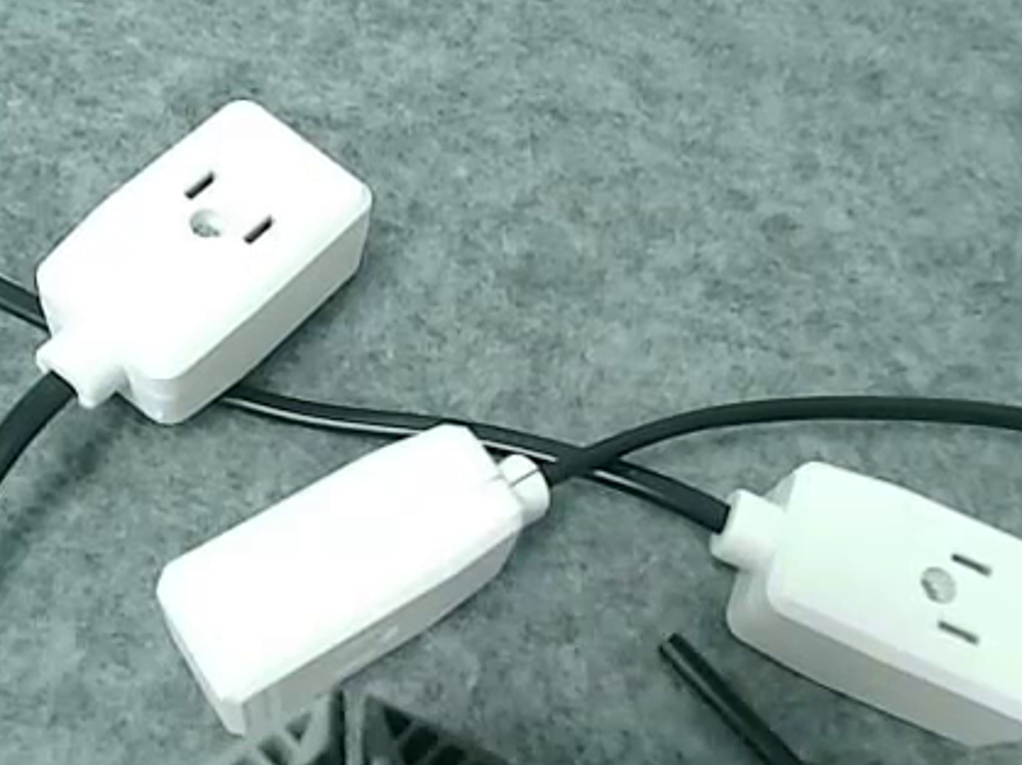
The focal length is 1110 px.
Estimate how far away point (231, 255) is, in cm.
14.0
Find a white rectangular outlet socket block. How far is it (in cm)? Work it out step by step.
Pixel: (883, 595)
Opposite edges: (858, 700), (941, 506)
Apparent size = √((941 − 858)² + (700 − 506)²) = 211 px
True size ≈ 2.8 cm
Depth = focal length × true size / apparent size = 1110 × 2.8 / 211 = 14.7 cm
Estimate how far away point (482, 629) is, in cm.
14.9
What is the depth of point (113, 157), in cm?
15.8
